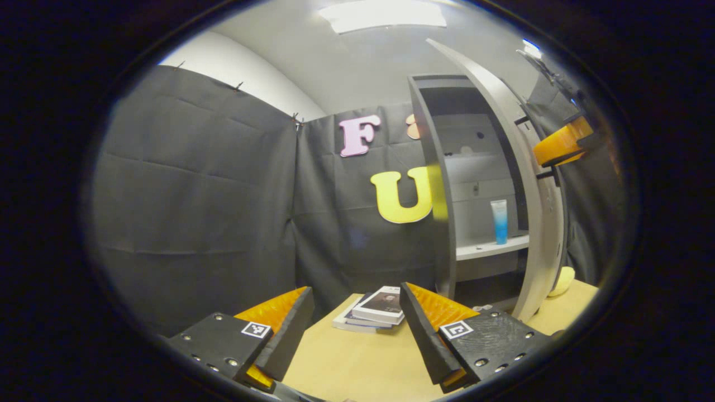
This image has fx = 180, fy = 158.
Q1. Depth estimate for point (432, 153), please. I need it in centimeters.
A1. ~44.8 centimeters.

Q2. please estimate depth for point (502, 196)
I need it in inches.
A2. ~21.6 inches.

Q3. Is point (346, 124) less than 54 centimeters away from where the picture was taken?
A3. No.

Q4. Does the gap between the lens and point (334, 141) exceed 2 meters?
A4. No.

